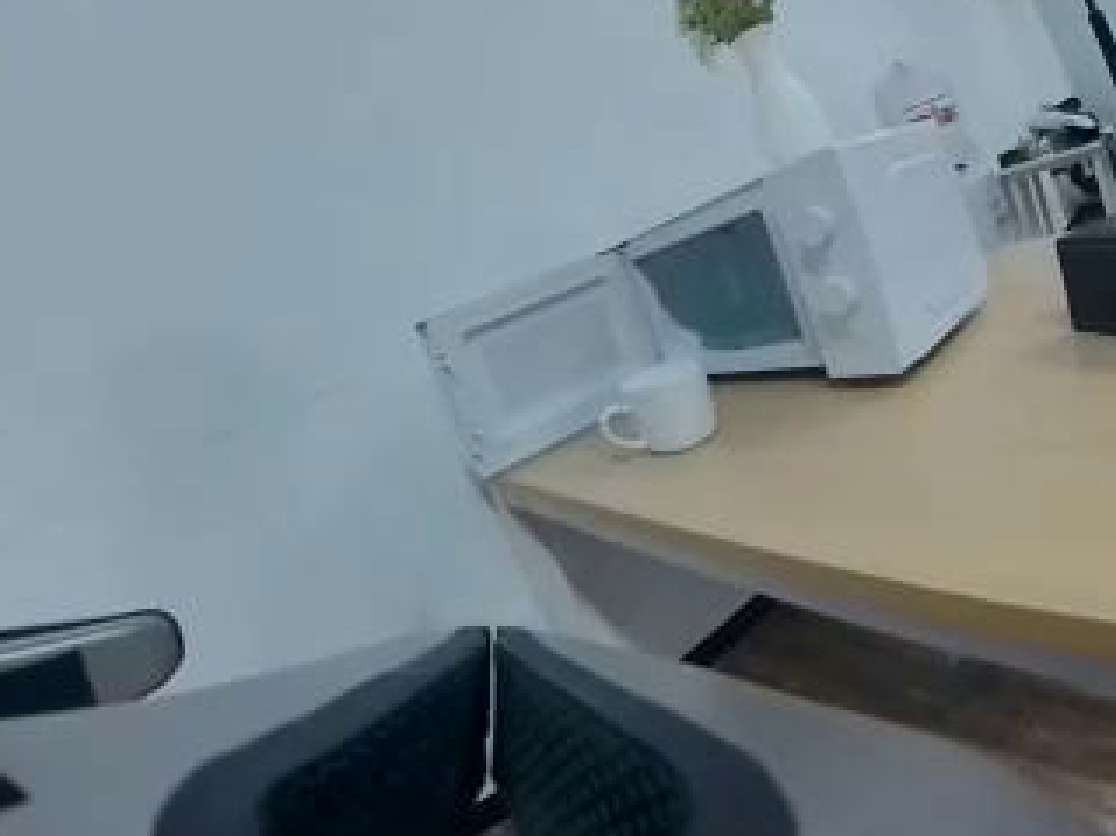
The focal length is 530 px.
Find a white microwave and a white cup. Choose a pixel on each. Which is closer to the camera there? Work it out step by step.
White microwave: pixel (844, 264), depth ≈ 47.9 cm
White cup: pixel (673, 407), depth ≈ 57.3 cm
Depths: 47.9 < 57.3
Closer: white microwave
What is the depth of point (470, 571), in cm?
95.6
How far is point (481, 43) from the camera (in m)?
1.053
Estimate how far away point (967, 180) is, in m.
1.520
